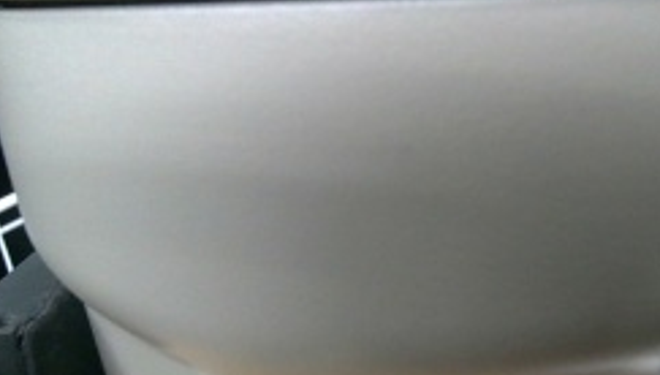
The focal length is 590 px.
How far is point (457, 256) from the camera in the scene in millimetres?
46

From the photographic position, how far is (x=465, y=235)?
0.046m

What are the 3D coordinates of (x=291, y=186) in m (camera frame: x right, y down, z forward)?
(-0.003, 0.000, 0.046)

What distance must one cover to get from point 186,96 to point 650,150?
0.035 m

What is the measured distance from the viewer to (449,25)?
40 mm

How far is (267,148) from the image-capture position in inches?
1.76

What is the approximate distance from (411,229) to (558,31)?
1.8cm

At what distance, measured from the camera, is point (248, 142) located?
4.5 centimetres

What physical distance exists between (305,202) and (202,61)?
0.013 m

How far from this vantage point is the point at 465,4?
0.131 feet

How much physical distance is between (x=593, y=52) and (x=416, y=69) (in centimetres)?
1.2

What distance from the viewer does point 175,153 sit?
1.87 inches

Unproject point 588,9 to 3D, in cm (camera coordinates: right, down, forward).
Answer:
(1.8, -1.2, 4.0)

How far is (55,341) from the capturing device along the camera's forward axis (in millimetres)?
73

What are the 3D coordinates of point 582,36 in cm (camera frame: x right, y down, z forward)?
(1.7, -1.0, 4.0)

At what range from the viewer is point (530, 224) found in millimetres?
45
